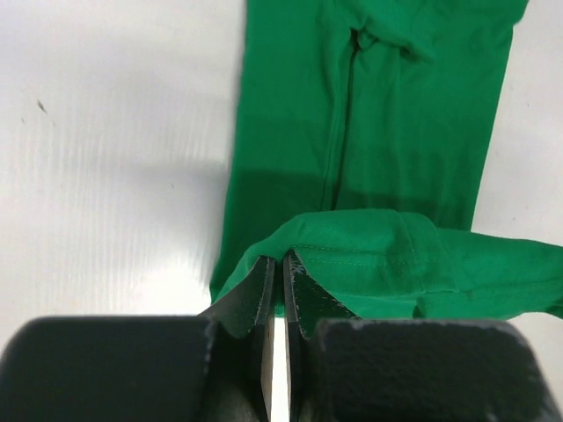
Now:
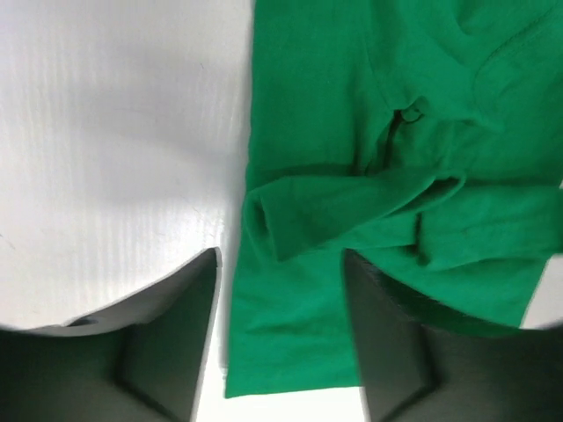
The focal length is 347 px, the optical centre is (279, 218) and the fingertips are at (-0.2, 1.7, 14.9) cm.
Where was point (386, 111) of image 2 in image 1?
[345, 27]
